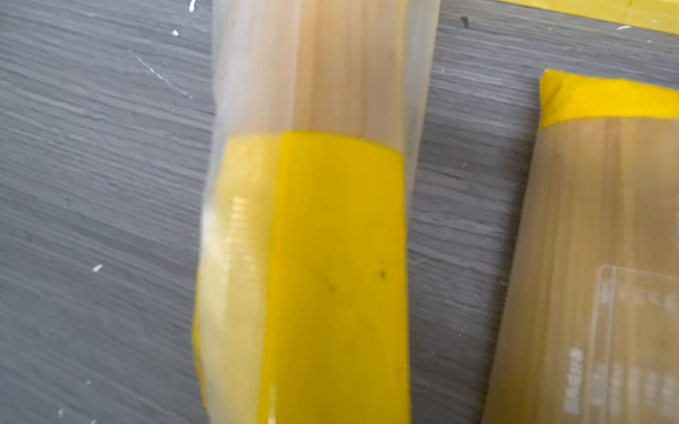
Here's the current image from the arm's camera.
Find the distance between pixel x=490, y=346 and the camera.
About 11.4 cm from the camera.
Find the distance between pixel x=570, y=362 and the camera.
About 9.6 cm from the camera.
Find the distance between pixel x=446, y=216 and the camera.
About 12.8 cm from the camera.
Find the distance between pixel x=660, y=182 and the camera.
About 10.6 cm from the camera.
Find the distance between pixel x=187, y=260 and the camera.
About 12.6 cm from the camera.
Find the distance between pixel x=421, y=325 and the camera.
About 11.7 cm from the camera.
